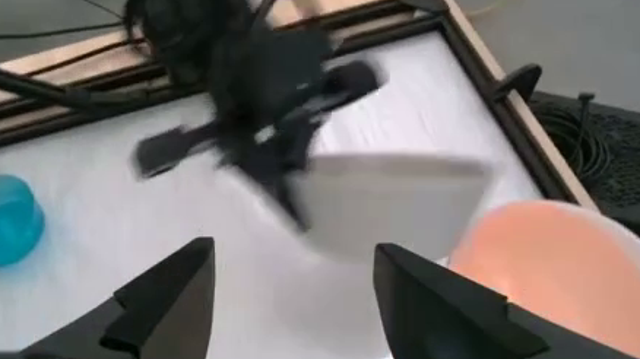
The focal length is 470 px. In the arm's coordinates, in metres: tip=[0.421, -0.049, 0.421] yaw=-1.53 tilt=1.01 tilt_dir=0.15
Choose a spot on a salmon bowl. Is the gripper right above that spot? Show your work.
Salmon bowl: at (564, 272)
Going straight down, the gripper lands: below the image
Offset right in the image ≈ 0.224 m
Offset up in the image ≈ 0.139 m
Image right, in the arm's axes = (cos(yaw), sin(yaw)) = (cos(-1.53), sin(-1.53)) = (0.041, -0.999)
Image up, in the arm's axes = (-sin(yaw), cos(yaw)) = (0.999, 0.041)
Move = offset right · image right + offset up · image up = 0.224 · (0.041, -0.999) + 0.139 · (0.999, 0.041) = (0.148, -0.218) m
Goal = tip + move = (0.421, -0.049) + (0.148, -0.218) = (0.569, -0.267) m
Distance to move = √(0.148² + (-0.218)²) = 0.263 m
Lined up (within 0.02 m)? 0.263 ≥ 0.02, so no
